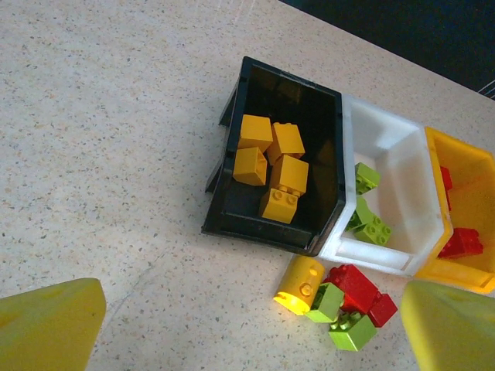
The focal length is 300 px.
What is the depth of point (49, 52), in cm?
32.6
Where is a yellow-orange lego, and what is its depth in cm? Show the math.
Location: (250, 166)
Edges: (248, 184), (252, 147)
Size in the image = sqrt((252 - 248)^2 + (184 - 147)^2) = 37 px
Real size: about 4.0 cm
Depth = focal length * real size / size in the image = 300 * 4.0 / 37 = 32.4 cm
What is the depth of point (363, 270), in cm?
35.1
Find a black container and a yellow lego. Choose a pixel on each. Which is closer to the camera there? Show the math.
Black container: at (267, 92), depth: about 34.2 cm
Yellow lego: at (302, 280), depth: about 28.8 cm
Comparison: 28.8 < 34.2
Closer to the camera: yellow lego
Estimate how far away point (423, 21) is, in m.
0.52
